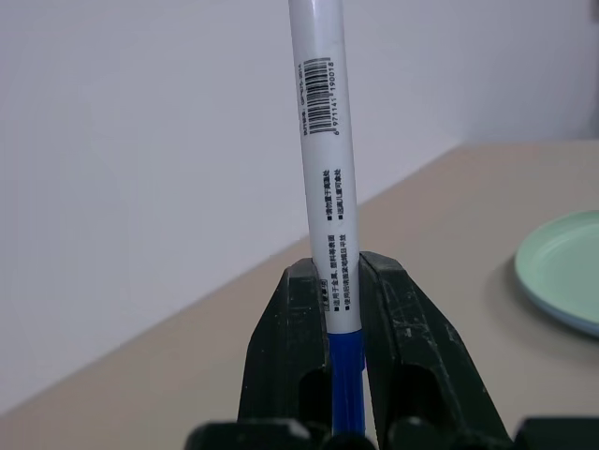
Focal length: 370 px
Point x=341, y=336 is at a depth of nine centimetres.
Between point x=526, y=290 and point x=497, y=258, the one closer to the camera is point x=526, y=290.
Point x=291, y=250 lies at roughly sixty-three centimetres from the camera.
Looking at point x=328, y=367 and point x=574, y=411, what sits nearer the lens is point x=328, y=367.
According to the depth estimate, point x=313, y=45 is nine centimetres from the camera.
